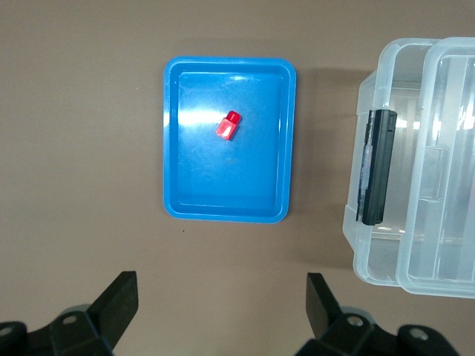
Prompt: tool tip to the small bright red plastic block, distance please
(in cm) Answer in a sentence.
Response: Distance from the claw tips to the small bright red plastic block is estimated at 44.8 centimeters.

